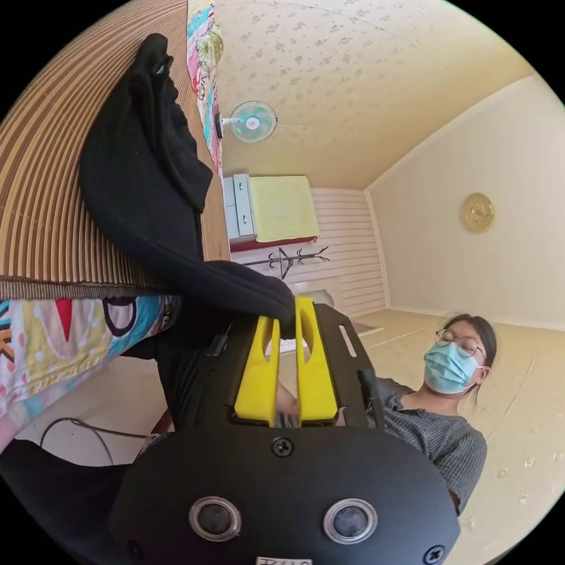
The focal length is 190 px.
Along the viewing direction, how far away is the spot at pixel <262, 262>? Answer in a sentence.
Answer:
The spot at pixel <262, 262> lies at roughly 2.60 m from the camera.
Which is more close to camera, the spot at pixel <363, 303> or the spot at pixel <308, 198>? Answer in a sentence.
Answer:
The spot at pixel <363, 303> and the spot at pixel <308, 198> differ in depth, and the closer of them is the spot at pixel <308, 198>.
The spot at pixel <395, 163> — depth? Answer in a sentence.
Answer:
In this image, the depth of the spot at pixel <395, 163> is roughly 2.28 m.
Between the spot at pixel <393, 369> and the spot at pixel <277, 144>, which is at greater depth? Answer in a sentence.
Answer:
Checking the spot at pixel <393, 369> against the spot at pixel <277, 144>, the farther from the camera turns out to be the spot at pixel <277, 144>.
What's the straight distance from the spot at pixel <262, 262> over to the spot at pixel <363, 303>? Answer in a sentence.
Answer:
The actual distance between the spot at pixel <262, 262> and the spot at pixel <363, 303> is close to 1.88 m.
